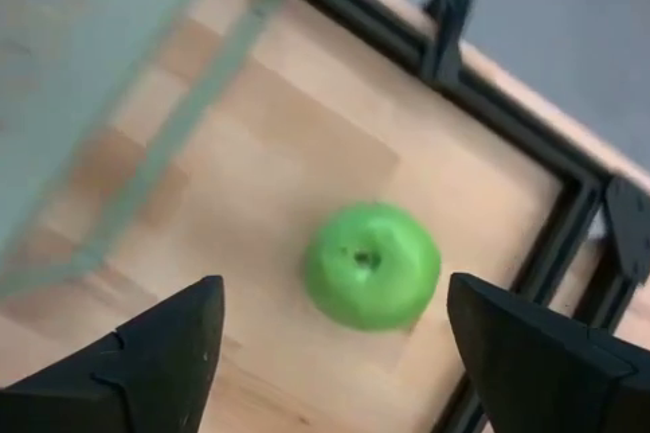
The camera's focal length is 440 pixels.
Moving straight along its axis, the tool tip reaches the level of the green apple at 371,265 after 108 mm.
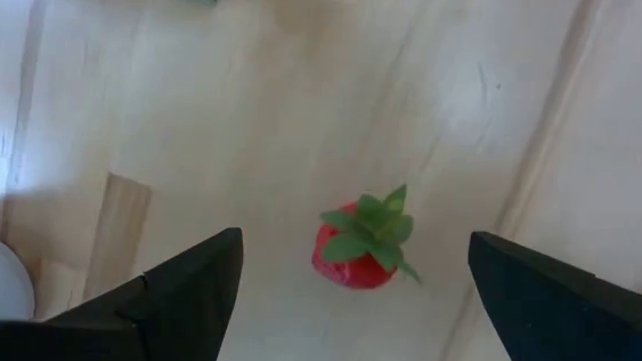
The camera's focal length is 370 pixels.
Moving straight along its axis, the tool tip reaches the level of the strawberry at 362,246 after 10 mm.
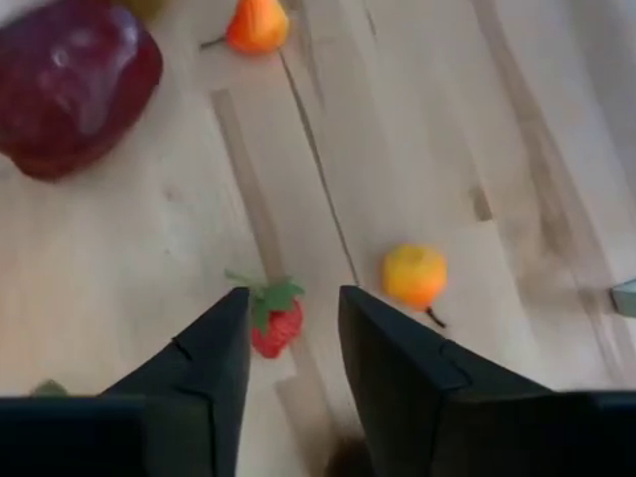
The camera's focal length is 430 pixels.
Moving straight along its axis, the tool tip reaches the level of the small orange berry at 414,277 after 91 mm.
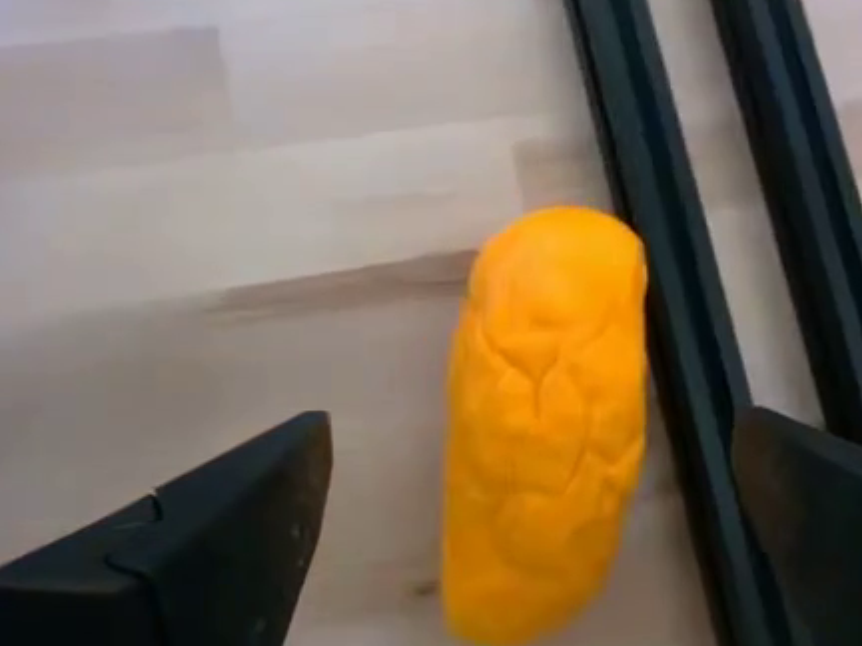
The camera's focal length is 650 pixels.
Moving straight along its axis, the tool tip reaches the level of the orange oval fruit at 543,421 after 47 mm.
